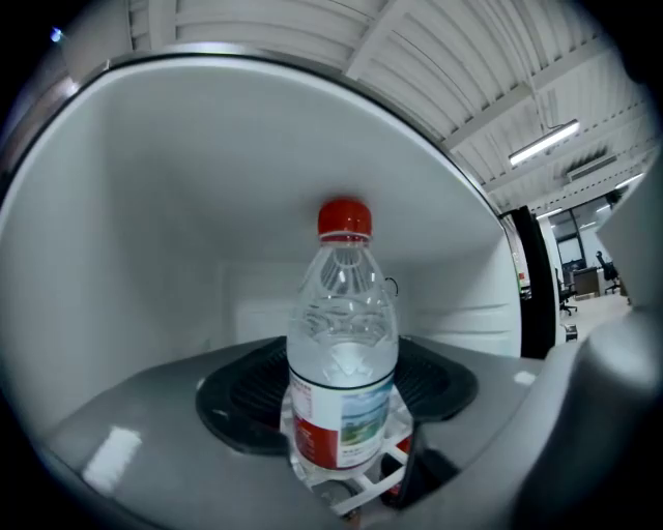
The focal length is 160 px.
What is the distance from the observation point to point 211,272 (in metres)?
0.128

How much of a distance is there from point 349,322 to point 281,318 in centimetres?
15.6

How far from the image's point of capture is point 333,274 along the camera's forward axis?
2.55 inches

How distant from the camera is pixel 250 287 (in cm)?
17.4

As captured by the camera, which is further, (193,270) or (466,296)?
(466,296)

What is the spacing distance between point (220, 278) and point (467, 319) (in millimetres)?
358

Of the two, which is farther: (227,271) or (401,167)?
(227,271)

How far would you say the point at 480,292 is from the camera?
196mm

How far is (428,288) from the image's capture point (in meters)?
0.280

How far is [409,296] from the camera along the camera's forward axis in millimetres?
302

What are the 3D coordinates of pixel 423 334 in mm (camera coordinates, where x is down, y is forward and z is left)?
(152, 278, -179)

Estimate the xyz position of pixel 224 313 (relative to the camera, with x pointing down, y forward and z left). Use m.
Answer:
(0.058, 0.148, 0.123)

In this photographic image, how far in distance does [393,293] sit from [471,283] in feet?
0.458

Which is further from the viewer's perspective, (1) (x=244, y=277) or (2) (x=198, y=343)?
(1) (x=244, y=277)

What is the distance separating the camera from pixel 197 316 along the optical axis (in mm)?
96

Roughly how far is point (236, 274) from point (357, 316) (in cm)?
16.5

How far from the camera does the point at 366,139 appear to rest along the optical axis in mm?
44

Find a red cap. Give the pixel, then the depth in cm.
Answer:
(342, 221), 6.7 cm
